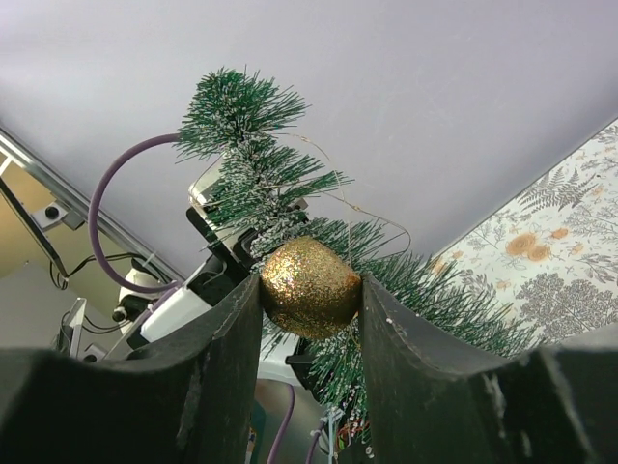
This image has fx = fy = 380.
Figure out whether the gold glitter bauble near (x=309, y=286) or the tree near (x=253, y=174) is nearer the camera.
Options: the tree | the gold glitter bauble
the gold glitter bauble

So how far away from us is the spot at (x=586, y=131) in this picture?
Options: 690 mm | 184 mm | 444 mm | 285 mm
690 mm

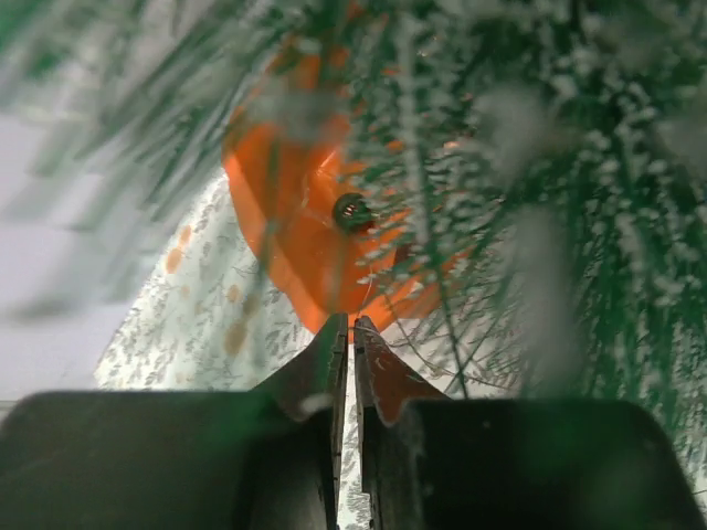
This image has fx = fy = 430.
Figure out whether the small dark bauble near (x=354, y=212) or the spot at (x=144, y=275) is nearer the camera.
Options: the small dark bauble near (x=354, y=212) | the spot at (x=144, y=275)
the small dark bauble near (x=354, y=212)

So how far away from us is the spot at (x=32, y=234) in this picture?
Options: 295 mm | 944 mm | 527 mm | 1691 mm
527 mm

